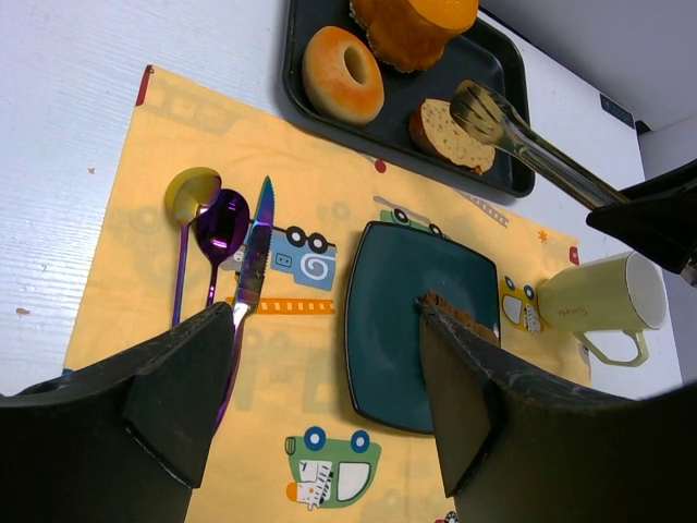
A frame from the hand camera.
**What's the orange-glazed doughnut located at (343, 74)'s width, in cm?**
9 cm.

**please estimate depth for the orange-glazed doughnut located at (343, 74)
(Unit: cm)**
39 cm.

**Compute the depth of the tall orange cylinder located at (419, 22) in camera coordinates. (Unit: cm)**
41 cm.

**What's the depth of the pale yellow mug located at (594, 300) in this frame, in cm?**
44 cm.

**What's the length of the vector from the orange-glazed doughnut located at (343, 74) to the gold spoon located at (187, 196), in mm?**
184 mm.

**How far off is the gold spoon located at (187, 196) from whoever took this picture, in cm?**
31 cm.

